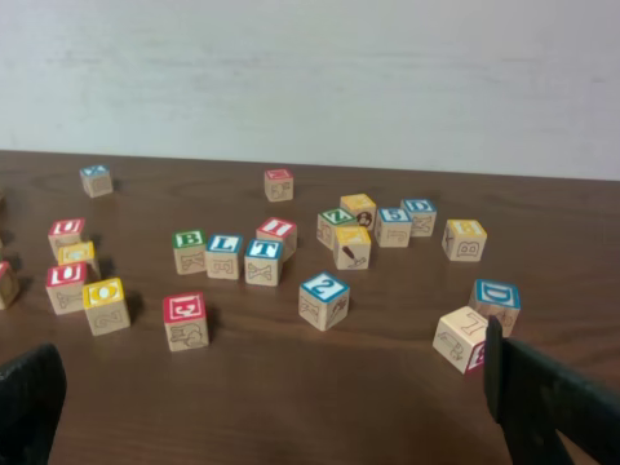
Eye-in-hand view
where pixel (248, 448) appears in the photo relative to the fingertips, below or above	Below.
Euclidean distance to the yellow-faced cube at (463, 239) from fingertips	35.9 centimetres.
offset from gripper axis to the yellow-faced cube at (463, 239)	18.2 centimetres to the right / 10.3 centimetres down.
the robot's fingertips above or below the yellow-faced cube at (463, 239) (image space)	Below.
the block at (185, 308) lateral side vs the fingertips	Left.
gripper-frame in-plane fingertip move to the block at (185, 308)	6.5 centimetres to the left / 11.1 centimetres down.
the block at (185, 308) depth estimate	31.3 centimetres.
